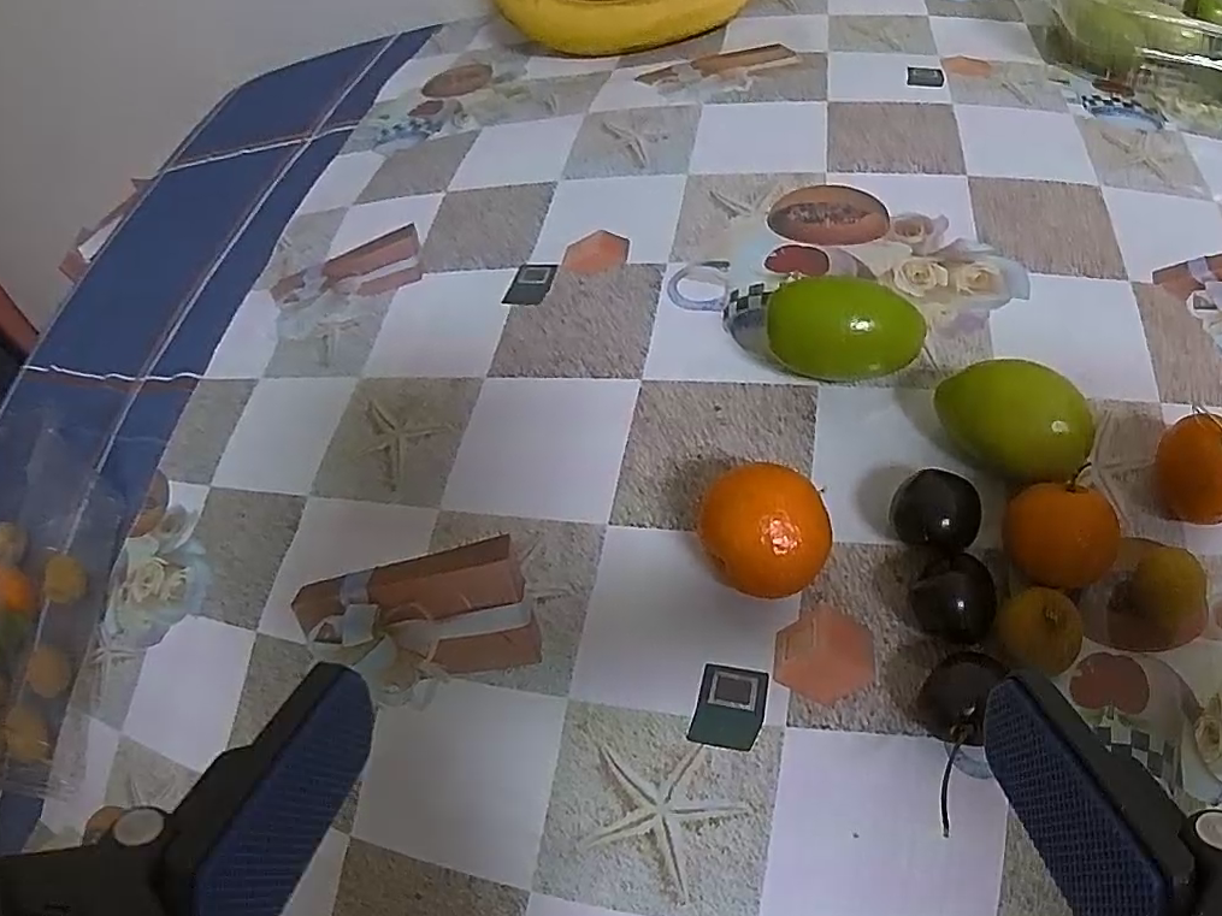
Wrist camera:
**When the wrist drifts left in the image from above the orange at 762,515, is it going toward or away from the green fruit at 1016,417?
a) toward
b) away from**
b

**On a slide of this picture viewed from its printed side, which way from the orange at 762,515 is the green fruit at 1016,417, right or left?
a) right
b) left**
a

